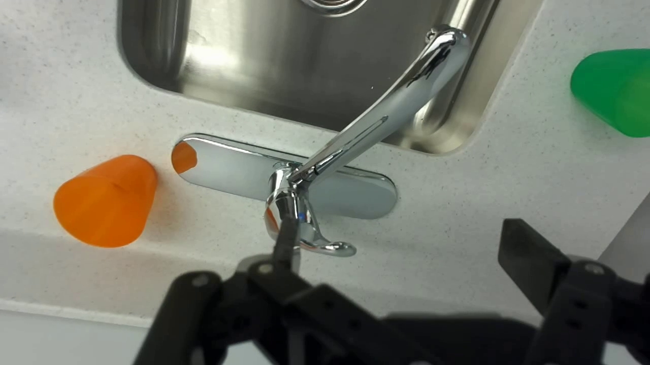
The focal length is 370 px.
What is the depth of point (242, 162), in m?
0.406
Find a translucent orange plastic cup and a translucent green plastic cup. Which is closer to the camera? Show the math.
Translucent orange plastic cup: at (109, 199), depth ≈ 40.1 cm
Translucent green plastic cup: at (612, 91), depth ≈ 33.5 cm
Depths: 33.5 < 40.1
Closer: translucent green plastic cup
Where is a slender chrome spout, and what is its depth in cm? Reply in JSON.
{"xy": [376, 121], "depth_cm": 27.0}
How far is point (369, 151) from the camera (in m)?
0.421
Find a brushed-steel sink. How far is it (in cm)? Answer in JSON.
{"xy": [315, 66], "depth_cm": 52.4}
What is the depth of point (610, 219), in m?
0.485
